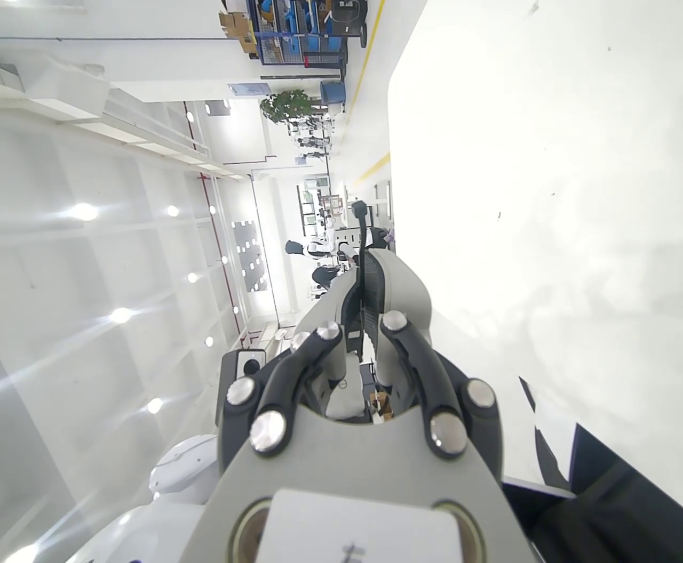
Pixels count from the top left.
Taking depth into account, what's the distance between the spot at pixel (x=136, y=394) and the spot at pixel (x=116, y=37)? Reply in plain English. They're about 5.83 meters apart.
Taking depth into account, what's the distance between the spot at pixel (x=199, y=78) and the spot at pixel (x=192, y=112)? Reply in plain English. They're about 2.65 meters apart.
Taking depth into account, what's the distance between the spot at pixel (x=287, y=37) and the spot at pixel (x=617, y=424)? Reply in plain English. They're about 5.34 meters apart.
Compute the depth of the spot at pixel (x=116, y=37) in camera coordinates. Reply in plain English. Depth: 3.66 meters.
